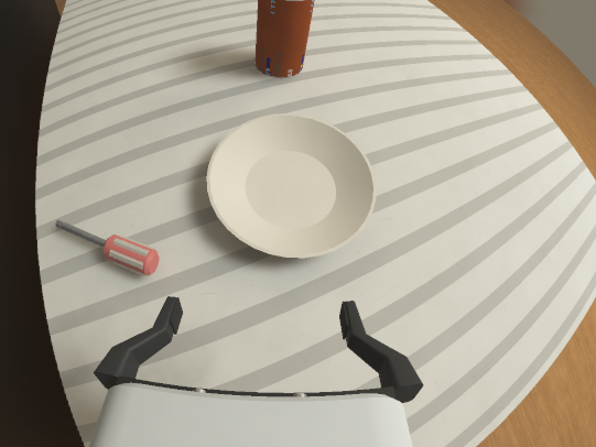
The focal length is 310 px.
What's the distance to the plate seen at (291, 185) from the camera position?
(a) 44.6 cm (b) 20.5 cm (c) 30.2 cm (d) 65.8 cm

c

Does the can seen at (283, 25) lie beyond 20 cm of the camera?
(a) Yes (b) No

a

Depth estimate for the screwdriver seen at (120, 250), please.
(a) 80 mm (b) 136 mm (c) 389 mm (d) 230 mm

d

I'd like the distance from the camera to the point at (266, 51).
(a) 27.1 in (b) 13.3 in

b

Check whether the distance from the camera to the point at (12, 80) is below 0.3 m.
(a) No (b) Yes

a

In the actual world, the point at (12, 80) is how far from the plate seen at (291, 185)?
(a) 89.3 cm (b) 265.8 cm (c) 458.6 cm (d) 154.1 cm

a

